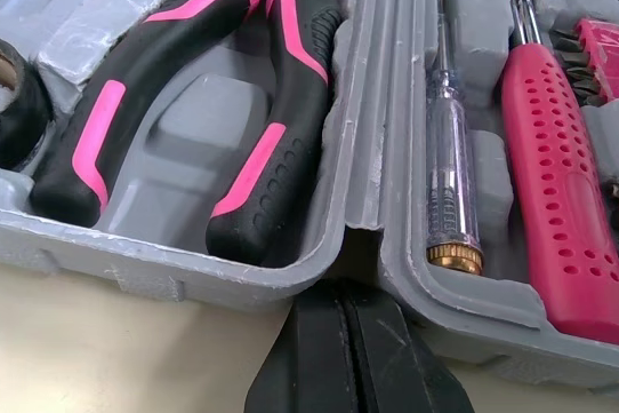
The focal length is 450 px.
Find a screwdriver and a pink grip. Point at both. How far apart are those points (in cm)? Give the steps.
Screwdriver: pixel (455, 248), depth ≈ 8.8 cm
Pink grip: pixel (576, 273), depth ≈ 8.8 cm
Offset in the image plane ≈ 2.4 cm
Depth offset = 8.8 - 8.8 = 0.0 cm
Total distance = √(offset in the image plane² + depth offset²) = √(2.4² + 0.0²) = 2.4 cm
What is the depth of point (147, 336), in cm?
9.0
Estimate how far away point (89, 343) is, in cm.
8.8
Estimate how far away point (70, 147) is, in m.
0.082
